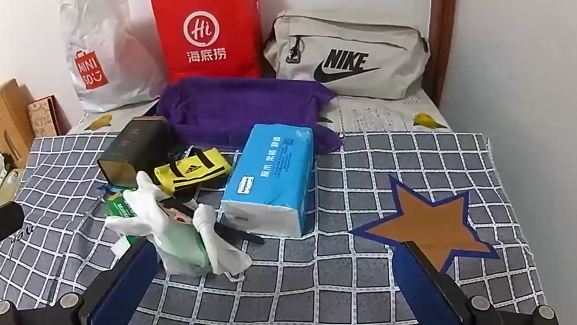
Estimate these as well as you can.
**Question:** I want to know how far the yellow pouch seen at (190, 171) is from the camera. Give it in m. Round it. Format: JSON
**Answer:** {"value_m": 0.40}

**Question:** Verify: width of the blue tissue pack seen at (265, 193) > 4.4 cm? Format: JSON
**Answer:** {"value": true}

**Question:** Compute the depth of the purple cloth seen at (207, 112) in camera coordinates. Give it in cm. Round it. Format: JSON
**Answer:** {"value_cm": 56}

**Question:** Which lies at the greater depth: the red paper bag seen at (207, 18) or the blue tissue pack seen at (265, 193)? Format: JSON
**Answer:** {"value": "red paper bag"}

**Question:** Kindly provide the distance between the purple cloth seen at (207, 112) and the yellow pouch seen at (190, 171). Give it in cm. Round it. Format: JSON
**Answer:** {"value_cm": 20}

